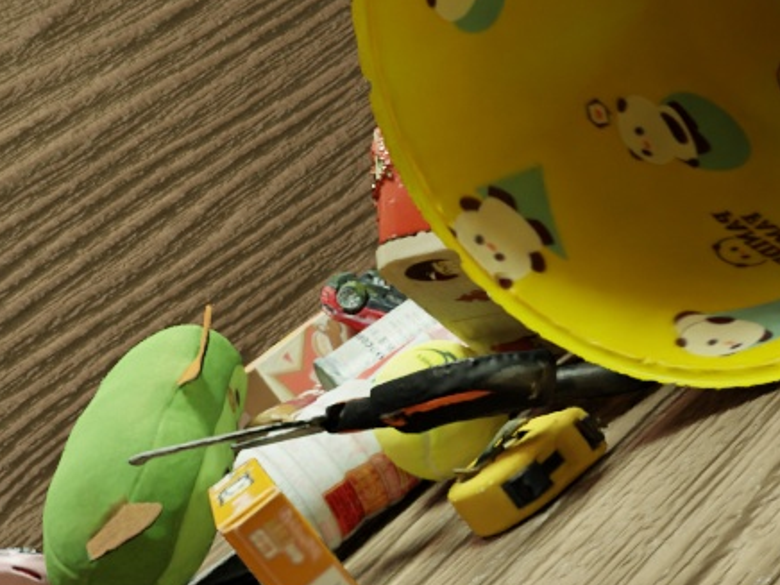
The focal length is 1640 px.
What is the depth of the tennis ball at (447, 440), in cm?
76.7
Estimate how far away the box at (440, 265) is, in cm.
73.8
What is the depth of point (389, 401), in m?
0.666
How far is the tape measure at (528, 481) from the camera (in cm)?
63.3
